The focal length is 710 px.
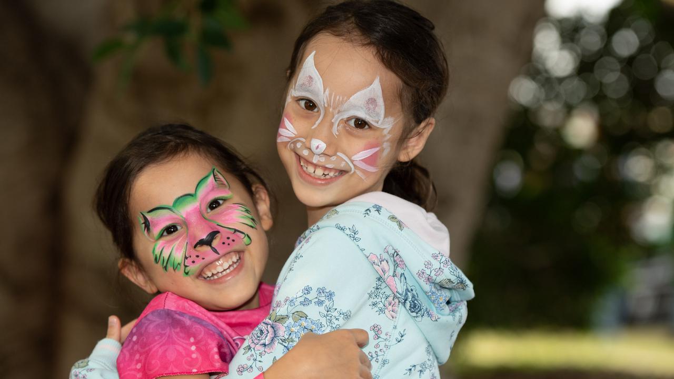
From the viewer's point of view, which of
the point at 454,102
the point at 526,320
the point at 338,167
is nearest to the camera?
the point at 338,167

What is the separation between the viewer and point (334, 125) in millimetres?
1900

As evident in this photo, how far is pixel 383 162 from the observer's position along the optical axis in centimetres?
198

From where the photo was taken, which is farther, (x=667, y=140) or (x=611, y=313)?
(x=611, y=313)

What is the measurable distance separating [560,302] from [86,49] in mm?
5650

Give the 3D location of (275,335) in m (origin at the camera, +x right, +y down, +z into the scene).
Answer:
(-0.14, 0.33, 1.61)

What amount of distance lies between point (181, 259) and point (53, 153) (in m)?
3.04

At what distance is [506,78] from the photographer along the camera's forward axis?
3.84m

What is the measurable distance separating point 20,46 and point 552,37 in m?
4.92

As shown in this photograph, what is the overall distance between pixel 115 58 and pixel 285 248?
1484 mm

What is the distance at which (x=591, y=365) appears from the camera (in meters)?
8.14

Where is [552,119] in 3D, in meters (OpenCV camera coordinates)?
(2.14, -0.70, 7.10)

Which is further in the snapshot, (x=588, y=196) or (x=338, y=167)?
(x=588, y=196)

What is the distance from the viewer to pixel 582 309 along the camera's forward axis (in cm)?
801

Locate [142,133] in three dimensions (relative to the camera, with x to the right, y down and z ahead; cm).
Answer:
(-58, -17, 211)

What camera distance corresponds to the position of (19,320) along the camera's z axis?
4.36 meters

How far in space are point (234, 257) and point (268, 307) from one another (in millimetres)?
249

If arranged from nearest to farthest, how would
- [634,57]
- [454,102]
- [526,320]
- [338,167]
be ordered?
[338,167] < [454,102] < [634,57] < [526,320]

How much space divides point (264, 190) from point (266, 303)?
34cm

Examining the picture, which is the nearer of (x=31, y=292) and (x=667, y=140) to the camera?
(x=31, y=292)

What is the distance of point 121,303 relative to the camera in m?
3.92

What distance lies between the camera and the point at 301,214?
3.54 m

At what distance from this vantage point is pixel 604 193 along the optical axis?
7207mm
